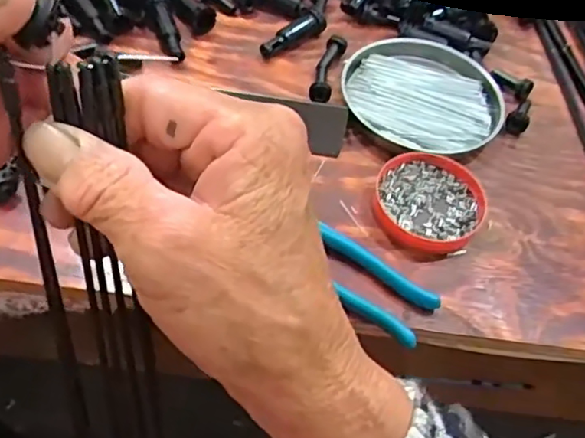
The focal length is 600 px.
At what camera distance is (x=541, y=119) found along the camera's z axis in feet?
1.748

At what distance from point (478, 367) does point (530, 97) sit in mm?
802

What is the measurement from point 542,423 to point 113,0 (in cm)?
116.3

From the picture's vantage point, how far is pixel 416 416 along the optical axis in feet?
0.650

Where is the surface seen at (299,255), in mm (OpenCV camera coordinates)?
(2, 11, 174)

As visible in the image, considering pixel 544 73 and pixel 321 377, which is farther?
pixel 544 73

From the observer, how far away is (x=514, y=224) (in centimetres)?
45.5

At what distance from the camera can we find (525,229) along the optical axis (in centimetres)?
45.3

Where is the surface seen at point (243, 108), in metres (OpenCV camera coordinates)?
(-0.015, -0.033, 0.179)

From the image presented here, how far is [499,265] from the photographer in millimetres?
429

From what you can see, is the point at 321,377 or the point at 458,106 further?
the point at 458,106

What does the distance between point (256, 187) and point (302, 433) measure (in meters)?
0.077

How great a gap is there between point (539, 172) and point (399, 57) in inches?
6.29

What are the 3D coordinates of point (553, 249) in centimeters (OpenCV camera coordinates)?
(19.4, 2.2, 44.6)

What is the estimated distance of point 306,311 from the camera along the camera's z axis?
17.1 centimetres

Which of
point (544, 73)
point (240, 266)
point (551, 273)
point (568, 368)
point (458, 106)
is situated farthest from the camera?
point (568, 368)

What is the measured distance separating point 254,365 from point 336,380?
27mm

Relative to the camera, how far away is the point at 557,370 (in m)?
1.207

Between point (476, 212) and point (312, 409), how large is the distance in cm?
30.4

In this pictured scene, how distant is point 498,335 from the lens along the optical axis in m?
0.402

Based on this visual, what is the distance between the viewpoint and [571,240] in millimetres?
453

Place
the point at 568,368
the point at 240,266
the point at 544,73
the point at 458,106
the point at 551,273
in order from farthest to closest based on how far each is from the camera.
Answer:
the point at 568,368, the point at 544,73, the point at 458,106, the point at 551,273, the point at 240,266

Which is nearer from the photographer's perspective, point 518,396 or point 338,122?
point 338,122
